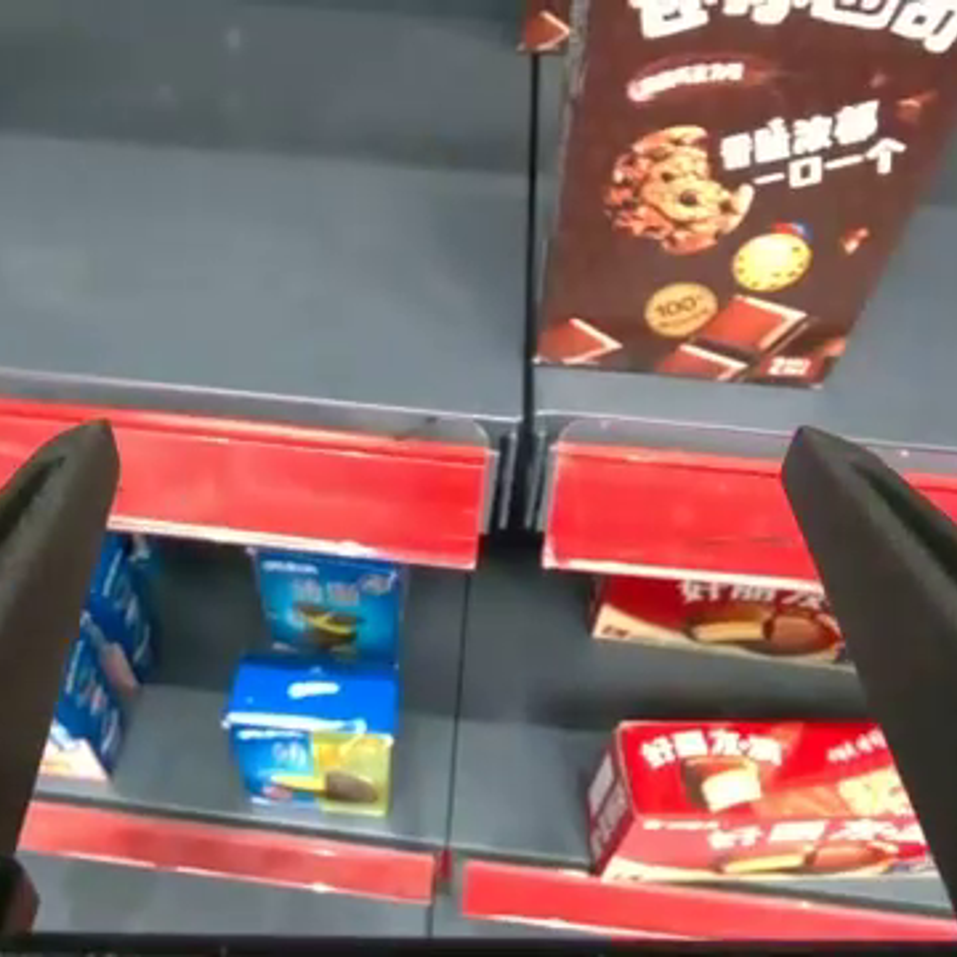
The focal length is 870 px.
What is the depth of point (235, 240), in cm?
31.8
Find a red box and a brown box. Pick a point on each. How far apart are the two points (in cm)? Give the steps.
Red box: pixel (727, 798), depth ≈ 48.8 cm
Brown box: pixel (761, 110), depth ≈ 20.4 cm
Offset in the image plane ≈ 28.6 cm
Depth offset = 48.8 - 20.4 = 28.4 cm
Distance = sqrt(offset in the image plane^2 + depth offset^2) = sqrt(28.6^2 + 28.4^2) = 40.3 cm
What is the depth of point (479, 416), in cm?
26.2
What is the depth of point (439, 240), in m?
0.317
